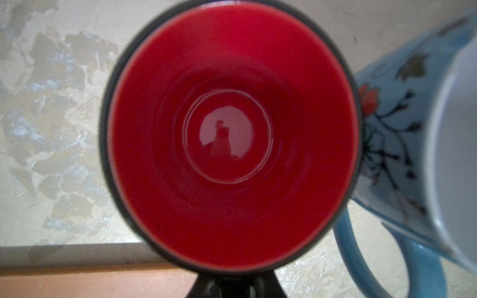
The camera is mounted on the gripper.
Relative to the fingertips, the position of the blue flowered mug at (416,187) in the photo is higher.
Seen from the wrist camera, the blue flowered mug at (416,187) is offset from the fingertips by 2.0 in to the right.
